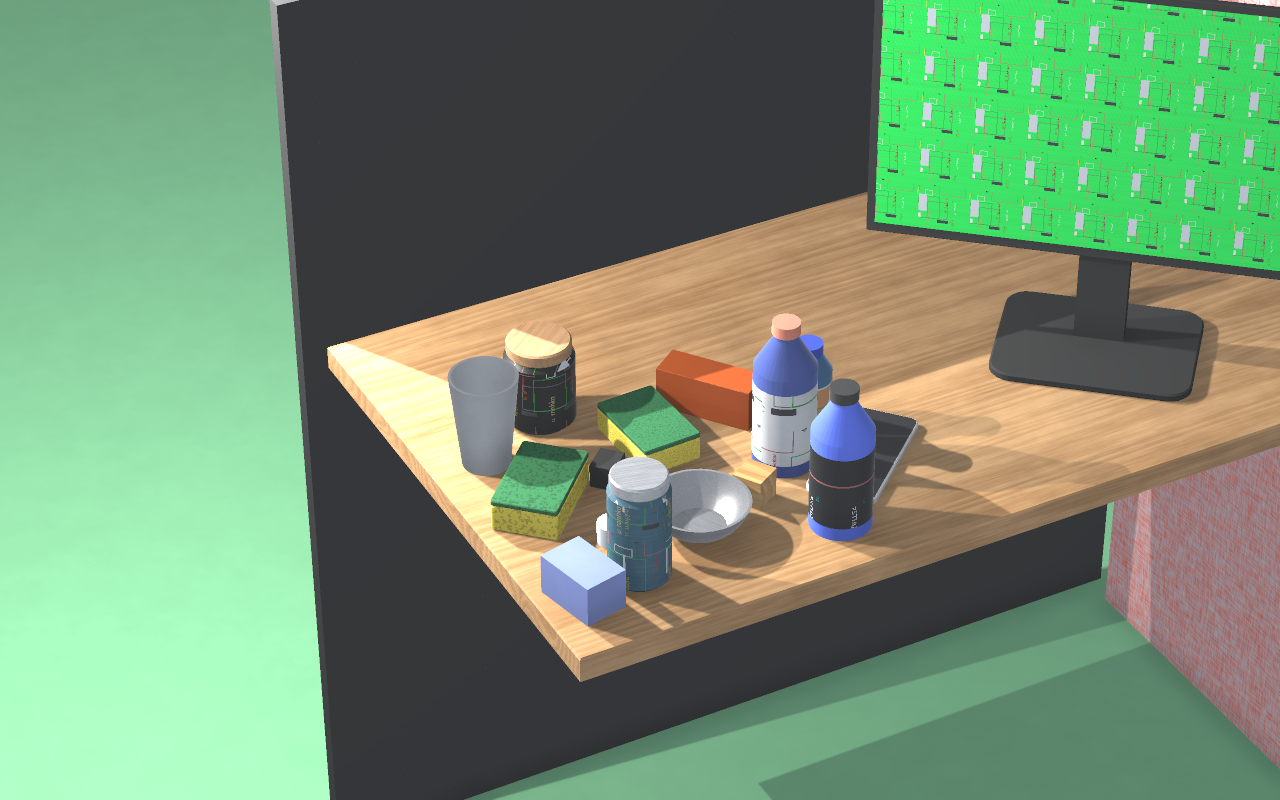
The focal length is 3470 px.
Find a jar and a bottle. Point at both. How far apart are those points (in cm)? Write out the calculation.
Jar: pixel (640, 522), depth ≈ 339.5 cm
Bottle: pixel (842, 466), depth ≈ 346.5 cm
Gap across the image ≈ 20.9 cm
Depth gap = 346.5 − 339.5 = 7.0 cm
Straight-line distance = √(gap across the image² + depth gap²) = √(20.9² + 7.0²) = 22.0 cm
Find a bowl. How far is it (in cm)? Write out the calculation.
Position in the image: (707, 504)
Edges: (672, 507), (751, 503)
Size in the image = √((751 − 672)² + (507 − 503)²) = 79 px
Actual size ≈ 8.4 cm
Distance = focal length × actual size ÷ size in the image = 3470 × 8.4 ÷ 79 = 369.0 cm
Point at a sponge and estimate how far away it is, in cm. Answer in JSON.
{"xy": [649, 427], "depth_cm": 362.5}
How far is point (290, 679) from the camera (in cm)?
454.6
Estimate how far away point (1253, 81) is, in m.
3.56
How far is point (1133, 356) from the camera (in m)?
3.77
